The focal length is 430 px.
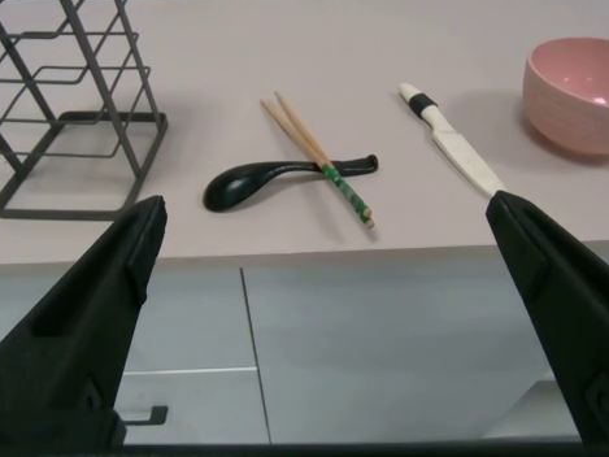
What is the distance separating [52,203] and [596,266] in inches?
15.88

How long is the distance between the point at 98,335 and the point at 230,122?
407 mm

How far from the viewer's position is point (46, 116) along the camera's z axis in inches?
16.91

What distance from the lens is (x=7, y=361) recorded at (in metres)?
0.071

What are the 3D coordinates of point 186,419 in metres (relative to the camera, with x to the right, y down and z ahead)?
(-0.172, 0.278, 0.610)

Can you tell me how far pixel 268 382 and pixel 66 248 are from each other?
0.990 feet

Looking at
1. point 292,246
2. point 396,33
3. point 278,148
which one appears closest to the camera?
point 292,246

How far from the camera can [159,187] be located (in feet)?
1.271

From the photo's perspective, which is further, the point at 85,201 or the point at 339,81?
the point at 339,81

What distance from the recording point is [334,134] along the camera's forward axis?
45.0 cm

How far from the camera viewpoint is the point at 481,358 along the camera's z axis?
52.5 cm

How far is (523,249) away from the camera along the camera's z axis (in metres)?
0.109

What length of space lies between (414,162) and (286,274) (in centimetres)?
16.7

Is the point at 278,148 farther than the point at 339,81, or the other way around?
the point at 339,81

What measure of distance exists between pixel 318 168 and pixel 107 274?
11.84 inches

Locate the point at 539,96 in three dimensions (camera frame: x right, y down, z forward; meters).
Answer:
(0.218, -0.123, 0.400)

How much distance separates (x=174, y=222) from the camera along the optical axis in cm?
35.7

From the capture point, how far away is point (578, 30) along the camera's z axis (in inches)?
26.12

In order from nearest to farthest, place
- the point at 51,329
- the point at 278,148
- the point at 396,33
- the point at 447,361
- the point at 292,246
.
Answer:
the point at 51,329 < the point at 292,246 < the point at 278,148 < the point at 447,361 < the point at 396,33

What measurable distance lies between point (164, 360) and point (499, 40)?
2.061ft

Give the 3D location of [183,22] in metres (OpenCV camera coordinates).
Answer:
(-0.188, -0.320, 0.664)

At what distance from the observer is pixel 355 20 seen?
675mm

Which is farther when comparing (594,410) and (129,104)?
(129,104)
